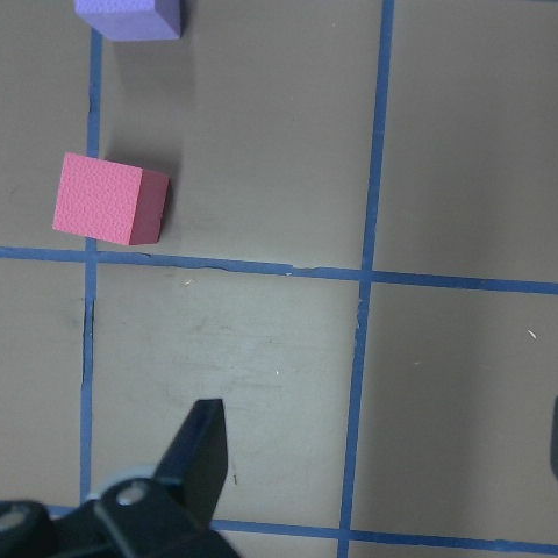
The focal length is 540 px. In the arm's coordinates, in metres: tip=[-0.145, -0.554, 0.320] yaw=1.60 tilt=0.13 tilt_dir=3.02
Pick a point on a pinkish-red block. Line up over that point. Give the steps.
Pinkish-red block: at (111, 202)
Going straight down, the gripper lands at: (364, 294)
Gap right in the picture ≈ -0.190 m
Gap up in the picture ≈ 0.078 m
Picture right, in the arm's axes = (cos(yaw), sin(yaw)) = (cos(1.60), sin(1.60)) = (-0.029, 1.000)
Picture up, in the arm's axes = (-sin(yaw), cos(yaw)) = (-1.000, -0.029)
Move = gap right × picture right + gap up × picture up = -0.190 × (-0.029, 1.000) + 0.078 × (-1.000, -0.029) = (-0.072, -0.192) m
New position = tip + move = (-0.145, -0.554) + (-0.072, -0.192) = (-0.217, -0.746) m
Distance to move = √((-0.072)² + (-0.192)²) = 0.205 m
Already lined up (within 0.02 m)? 0.205 ≥ 0.02, so no
